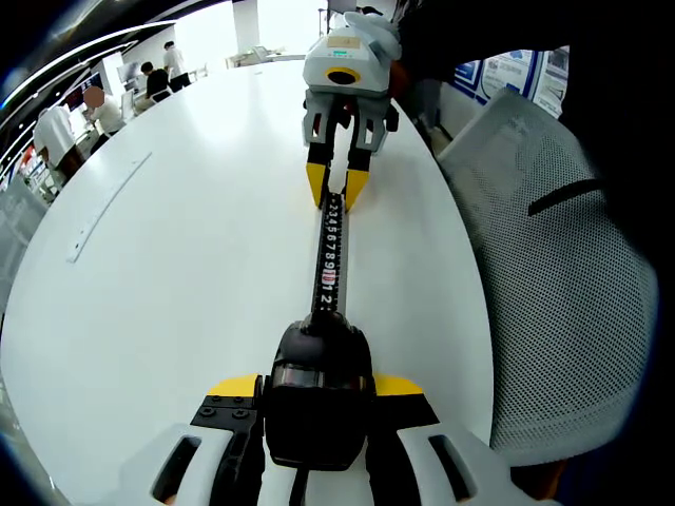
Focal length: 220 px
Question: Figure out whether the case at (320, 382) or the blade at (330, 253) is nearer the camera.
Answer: the case

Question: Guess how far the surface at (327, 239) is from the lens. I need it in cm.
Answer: 20.9 centimeters

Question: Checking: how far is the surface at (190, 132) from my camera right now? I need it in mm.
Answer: 368 millimeters

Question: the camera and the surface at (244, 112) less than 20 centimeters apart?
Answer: no

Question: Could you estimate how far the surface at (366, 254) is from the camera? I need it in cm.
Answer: 20.9 centimeters

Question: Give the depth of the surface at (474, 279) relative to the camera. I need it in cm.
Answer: 20.0 centimeters

